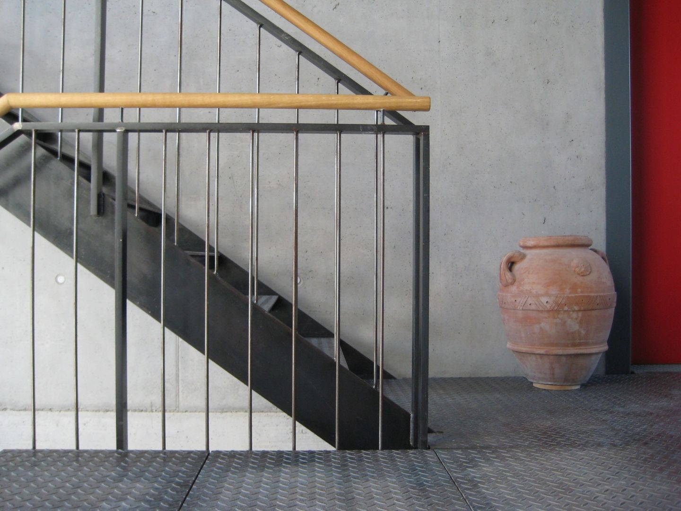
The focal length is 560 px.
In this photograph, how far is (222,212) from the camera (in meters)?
3.45

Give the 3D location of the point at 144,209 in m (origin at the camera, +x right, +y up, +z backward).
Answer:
(-0.94, 0.22, -2.70)

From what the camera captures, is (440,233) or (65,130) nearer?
(65,130)

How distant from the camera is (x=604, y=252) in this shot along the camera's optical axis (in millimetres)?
3293

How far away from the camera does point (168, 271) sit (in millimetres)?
2006

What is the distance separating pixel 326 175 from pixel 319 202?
0.55 feet

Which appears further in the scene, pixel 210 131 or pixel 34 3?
pixel 34 3

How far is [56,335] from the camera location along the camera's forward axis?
11.1ft

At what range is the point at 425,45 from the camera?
3521 millimetres

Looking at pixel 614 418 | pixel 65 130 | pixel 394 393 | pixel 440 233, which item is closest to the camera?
pixel 65 130

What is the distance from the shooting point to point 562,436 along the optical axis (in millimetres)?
2104

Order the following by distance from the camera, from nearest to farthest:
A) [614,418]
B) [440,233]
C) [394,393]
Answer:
[614,418], [394,393], [440,233]

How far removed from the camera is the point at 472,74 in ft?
11.6

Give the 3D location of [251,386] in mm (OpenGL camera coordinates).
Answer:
(-303, -447, -1923)

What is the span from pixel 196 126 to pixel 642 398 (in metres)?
2.47

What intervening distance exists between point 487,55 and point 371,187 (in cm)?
113

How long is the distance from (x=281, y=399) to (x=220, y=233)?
1632mm

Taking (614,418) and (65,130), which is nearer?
(65,130)

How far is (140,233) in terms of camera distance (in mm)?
2018

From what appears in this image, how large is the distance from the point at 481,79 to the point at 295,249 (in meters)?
2.28

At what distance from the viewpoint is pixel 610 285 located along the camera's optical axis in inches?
119

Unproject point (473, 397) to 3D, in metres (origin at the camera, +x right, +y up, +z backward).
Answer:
(0.69, -0.73, -2.91)

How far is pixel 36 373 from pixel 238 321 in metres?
2.03
